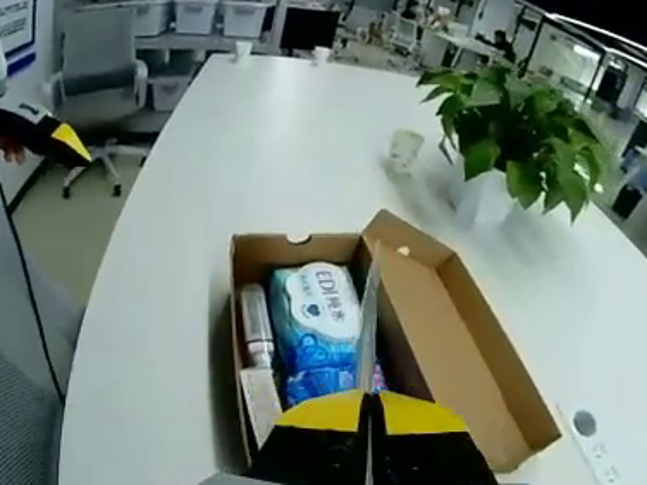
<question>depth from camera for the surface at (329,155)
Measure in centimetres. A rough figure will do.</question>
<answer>78 centimetres.</answer>
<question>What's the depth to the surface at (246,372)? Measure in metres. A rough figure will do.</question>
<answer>0.30 metres.</answer>
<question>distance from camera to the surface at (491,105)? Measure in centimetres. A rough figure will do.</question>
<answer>52 centimetres.</answer>
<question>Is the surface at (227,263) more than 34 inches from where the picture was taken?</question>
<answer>No.</answer>
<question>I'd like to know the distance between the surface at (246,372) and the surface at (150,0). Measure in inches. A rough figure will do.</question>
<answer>90 inches.</answer>
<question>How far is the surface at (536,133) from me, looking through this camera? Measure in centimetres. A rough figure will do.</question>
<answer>50 centimetres.</answer>
